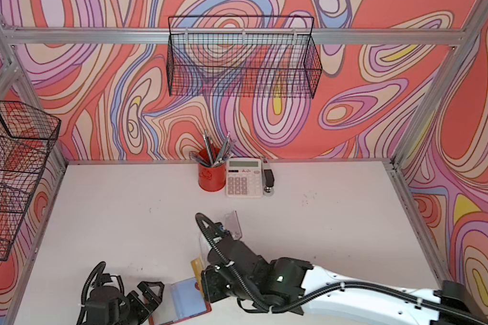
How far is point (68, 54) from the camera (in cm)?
97.9
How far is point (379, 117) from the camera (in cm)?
116.0
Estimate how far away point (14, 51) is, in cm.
94.4
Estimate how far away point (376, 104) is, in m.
1.12
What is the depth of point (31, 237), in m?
1.08
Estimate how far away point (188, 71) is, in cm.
103.9
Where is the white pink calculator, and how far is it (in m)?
(244, 176), 1.176 m
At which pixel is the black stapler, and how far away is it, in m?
(269, 179), 1.129 m
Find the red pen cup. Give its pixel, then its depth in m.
(210, 179), 1.110 m
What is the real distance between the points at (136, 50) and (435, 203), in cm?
99.7
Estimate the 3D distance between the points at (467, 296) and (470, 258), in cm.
58.9
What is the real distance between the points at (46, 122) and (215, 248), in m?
0.57
